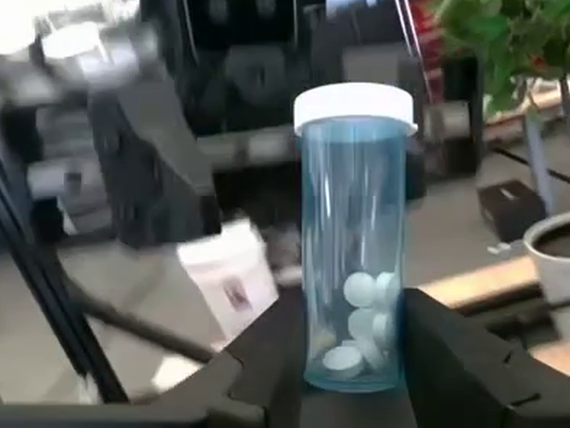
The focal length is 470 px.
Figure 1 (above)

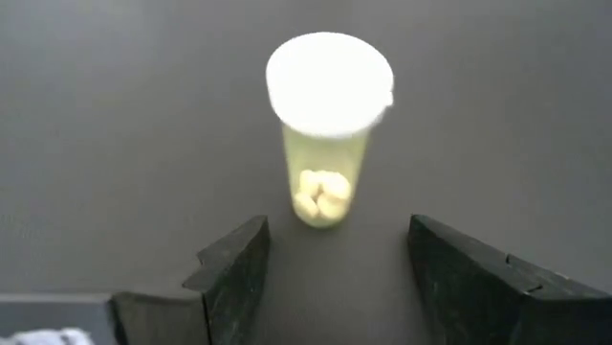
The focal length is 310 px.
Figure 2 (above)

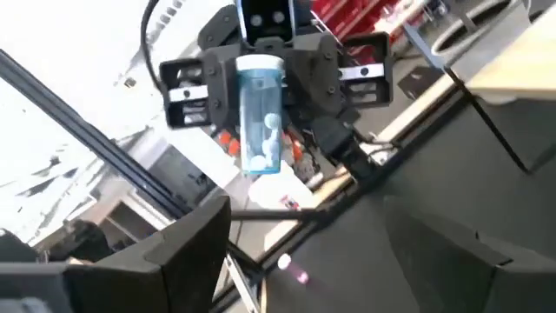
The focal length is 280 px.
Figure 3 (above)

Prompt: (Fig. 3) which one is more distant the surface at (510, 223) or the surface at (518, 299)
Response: It would be the surface at (510, 223).

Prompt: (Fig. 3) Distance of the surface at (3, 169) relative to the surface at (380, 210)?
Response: 167.4 in

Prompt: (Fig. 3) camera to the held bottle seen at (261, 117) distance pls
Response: It's about 5.9 in away.

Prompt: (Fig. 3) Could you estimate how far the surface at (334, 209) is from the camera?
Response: Roughly 24.8 in from the viewpoint.

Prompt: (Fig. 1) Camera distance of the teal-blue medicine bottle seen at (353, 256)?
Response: Somewhere near 3.8 in.

